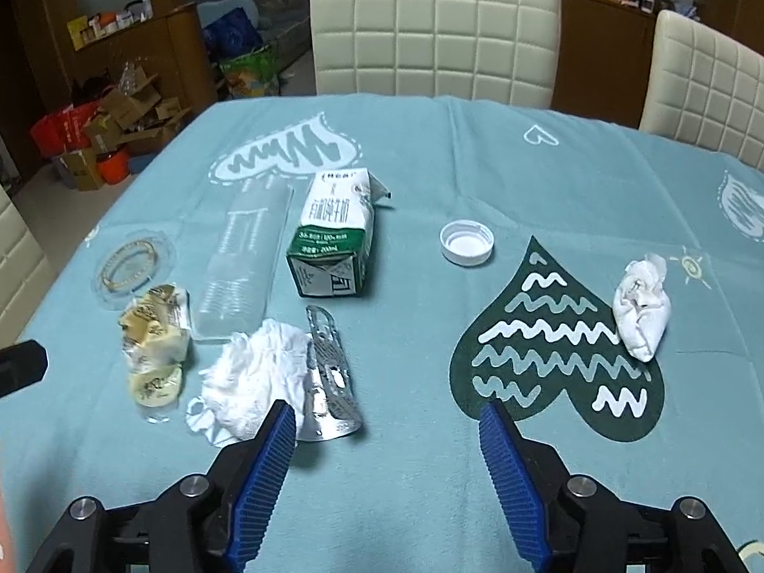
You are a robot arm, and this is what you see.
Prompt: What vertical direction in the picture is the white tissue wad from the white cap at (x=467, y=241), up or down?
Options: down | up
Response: down

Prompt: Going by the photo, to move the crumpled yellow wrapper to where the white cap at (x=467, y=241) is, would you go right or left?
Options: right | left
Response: right

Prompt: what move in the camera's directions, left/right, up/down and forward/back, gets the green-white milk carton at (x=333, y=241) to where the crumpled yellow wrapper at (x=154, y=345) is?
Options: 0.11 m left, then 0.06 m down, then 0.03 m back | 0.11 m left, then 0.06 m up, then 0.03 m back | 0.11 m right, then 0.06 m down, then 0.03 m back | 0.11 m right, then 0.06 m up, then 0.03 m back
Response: 0.11 m left, then 0.06 m down, then 0.03 m back

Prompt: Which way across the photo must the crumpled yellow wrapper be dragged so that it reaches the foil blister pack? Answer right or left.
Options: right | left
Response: right

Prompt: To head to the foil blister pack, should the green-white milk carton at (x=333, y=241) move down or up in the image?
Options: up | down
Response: down

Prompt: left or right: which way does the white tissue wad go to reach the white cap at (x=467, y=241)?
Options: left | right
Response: right

